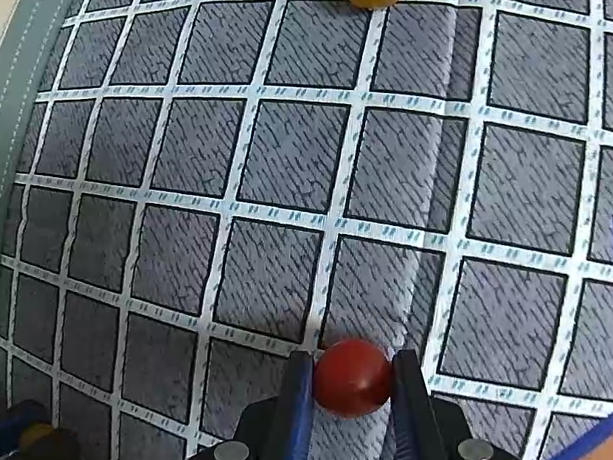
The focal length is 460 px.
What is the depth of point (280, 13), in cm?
15.3
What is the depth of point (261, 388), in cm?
14.7
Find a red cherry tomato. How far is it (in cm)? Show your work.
Pixel: (354, 375)
Endpoints: (353, 339), (353, 416)
Apparent span = 416 - 339 = 77 px
Actual span ≈ 2.0 cm
Distance from the camera = focal length × actual span / apparent span = 460 × 2.0 / 77 = 11.9 cm
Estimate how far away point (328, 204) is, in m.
0.145
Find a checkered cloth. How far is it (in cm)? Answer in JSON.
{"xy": [256, 165], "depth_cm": 15.2}
